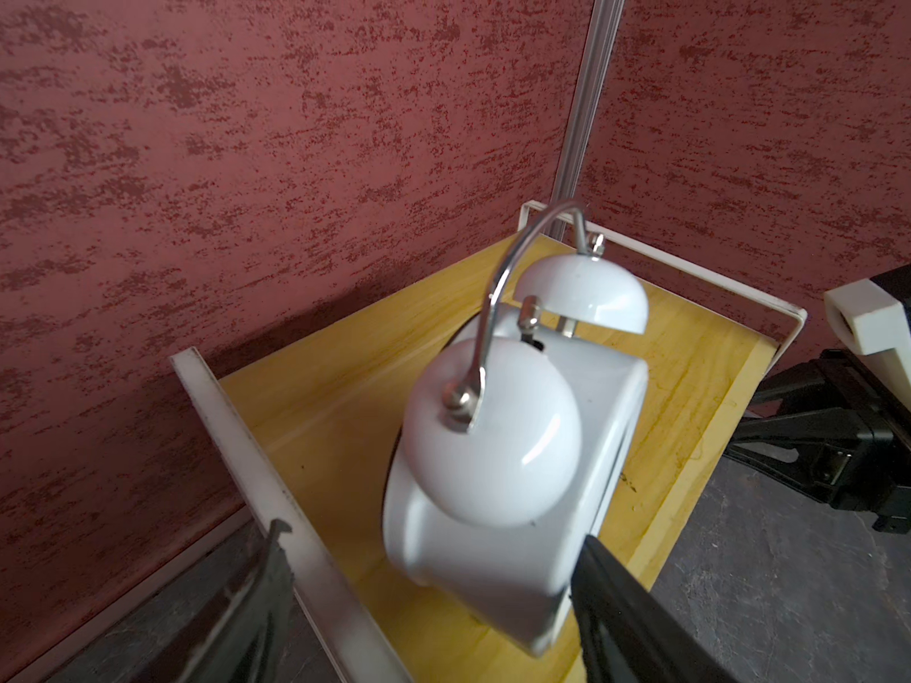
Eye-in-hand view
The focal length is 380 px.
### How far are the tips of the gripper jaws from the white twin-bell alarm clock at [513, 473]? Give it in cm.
4 centimeters.

